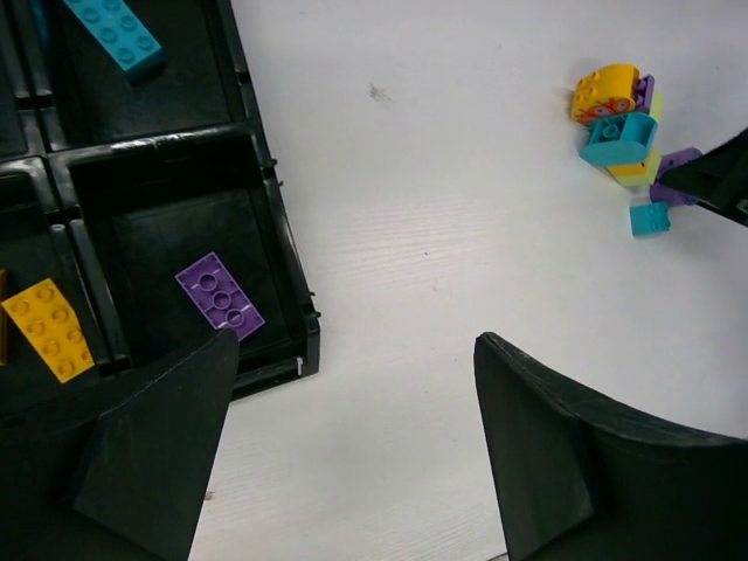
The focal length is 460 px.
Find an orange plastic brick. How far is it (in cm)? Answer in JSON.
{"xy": [40, 310], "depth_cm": 29.0}
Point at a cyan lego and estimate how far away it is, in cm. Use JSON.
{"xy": [622, 139], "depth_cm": 41.7}
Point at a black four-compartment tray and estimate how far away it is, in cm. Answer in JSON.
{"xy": [152, 175], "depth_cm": 30.6}
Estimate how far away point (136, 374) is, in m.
0.103
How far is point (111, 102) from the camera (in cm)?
32.7
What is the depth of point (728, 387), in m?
0.530
